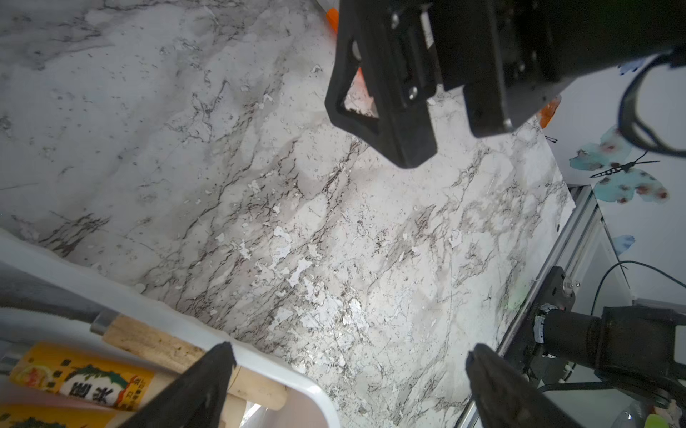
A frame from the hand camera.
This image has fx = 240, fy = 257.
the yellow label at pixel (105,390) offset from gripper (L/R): left by 14 centimetres
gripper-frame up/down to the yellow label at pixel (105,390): down by 6 centimetres
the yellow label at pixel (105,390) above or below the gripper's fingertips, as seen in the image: below
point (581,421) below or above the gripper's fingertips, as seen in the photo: below
